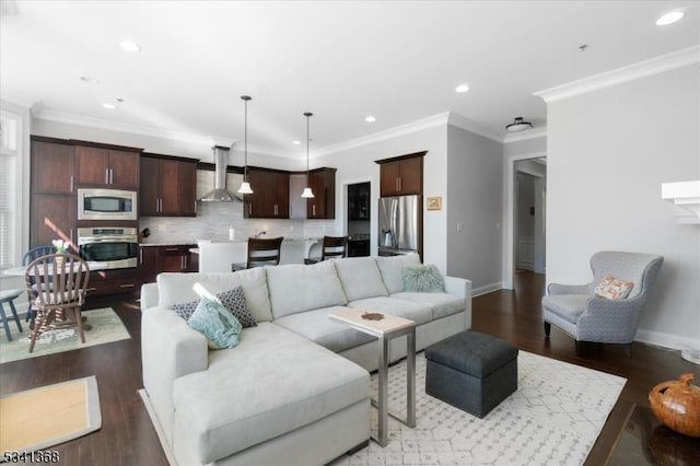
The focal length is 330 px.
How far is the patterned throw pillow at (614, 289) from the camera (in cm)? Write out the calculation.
Edge pixels: (597, 285), (630, 294)
True size ≈ 34.2 cm
Size in pixels = √((630 − 597)² + (294 − 285)²) = 34 px
Distance = focal length × true size / size in pixels = 330 × 34.2 / 34 = 331.9 cm
